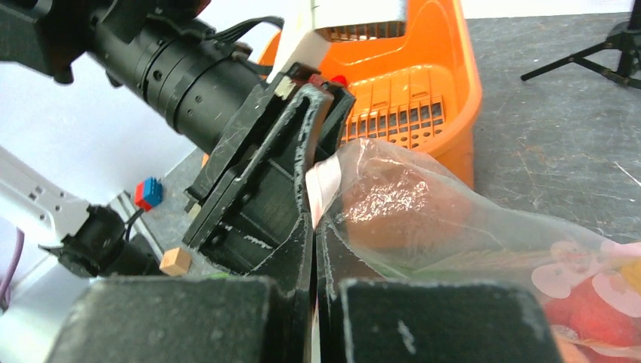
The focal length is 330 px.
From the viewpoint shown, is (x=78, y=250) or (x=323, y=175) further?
(x=78, y=250)

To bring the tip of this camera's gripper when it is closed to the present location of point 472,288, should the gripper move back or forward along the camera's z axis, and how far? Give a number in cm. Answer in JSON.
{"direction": "back", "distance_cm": 11.6}

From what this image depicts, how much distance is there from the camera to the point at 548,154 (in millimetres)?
374

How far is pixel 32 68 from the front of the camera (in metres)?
0.174

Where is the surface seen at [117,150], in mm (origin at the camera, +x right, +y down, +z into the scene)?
(-453, -72, 731)

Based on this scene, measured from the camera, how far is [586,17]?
500 millimetres

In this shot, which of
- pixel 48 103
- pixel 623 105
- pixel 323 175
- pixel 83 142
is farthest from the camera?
pixel 83 142

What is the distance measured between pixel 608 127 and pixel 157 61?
45.6cm

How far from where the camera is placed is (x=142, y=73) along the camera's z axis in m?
0.171

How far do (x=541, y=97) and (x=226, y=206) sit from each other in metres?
0.458

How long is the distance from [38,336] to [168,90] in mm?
616

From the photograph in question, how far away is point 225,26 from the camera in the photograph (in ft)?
2.594

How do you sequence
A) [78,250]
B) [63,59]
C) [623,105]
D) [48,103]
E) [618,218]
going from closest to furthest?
[63,59]
[618,218]
[623,105]
[78,250]
[48,103]

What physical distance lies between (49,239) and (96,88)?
0.395m

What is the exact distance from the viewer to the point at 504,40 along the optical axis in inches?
21.58

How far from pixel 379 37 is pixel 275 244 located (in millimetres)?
114

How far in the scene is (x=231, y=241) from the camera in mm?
164

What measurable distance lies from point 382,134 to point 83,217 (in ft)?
1.401

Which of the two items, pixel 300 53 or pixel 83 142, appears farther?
pixel 83 142

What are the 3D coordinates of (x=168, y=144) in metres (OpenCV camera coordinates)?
(-0.368, -0.095, 0.798)

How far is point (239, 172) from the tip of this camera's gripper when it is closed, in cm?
4.1

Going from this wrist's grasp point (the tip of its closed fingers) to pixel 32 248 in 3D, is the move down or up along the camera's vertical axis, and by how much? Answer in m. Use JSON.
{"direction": "down", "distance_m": 0.123}

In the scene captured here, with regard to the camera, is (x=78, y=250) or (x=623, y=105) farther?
(x=78, y=250)

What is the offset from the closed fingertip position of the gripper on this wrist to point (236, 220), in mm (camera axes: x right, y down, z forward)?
(-39, 2, 12)

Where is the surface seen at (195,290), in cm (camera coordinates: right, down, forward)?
(-1.3, 1.1, 3.3)

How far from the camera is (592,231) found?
0.302 m

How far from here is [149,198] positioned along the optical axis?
2.138ft
